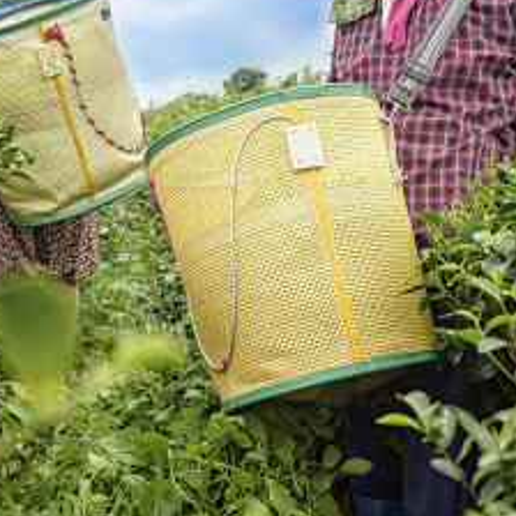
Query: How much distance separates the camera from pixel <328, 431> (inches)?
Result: about 76.7 in
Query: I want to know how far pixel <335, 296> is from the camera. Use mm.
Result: about 1614 mm
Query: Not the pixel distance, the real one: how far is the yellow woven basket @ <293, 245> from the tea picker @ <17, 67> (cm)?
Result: about 71.9 cm
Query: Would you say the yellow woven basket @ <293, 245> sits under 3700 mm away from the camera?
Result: yes
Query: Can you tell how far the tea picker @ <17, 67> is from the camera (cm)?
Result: about 207.4 cm
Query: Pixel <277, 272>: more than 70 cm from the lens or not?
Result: yes
